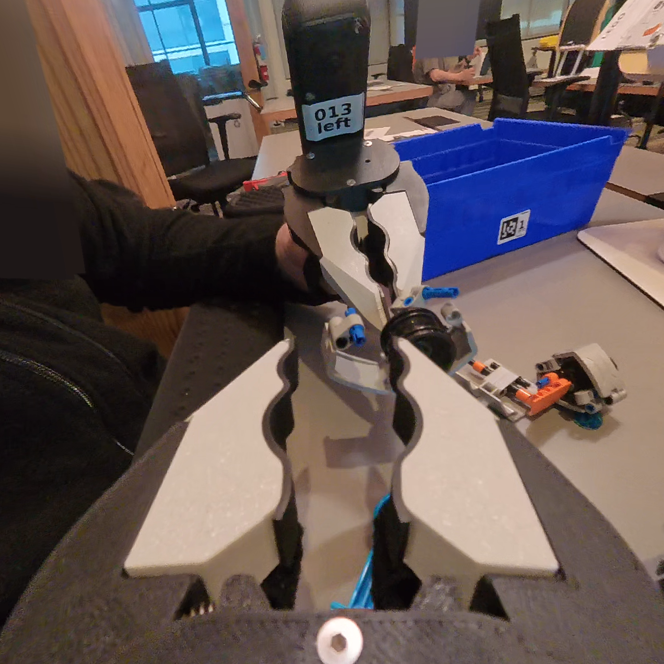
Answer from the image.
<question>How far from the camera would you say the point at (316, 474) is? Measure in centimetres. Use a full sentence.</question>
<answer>The point at (316, 474) lies at roughly 23.8 centimetres from the camera.</answer>
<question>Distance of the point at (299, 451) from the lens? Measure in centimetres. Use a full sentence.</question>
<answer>The camera sees the point at (299, 451) at a depth of 25.7 centimetres.</answer>
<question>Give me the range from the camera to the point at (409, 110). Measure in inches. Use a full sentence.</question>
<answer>The point at (409, 110) sits 71.6 inches from the camera.</answer>
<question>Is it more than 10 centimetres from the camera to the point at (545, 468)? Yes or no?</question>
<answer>no</answer>
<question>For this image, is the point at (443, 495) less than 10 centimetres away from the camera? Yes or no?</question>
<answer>yes</answer>
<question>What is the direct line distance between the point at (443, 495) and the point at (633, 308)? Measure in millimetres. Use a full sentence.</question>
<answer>The distance of the point at (443, 495) from the point at (633, 308) is about 370 millimetres.</answer>
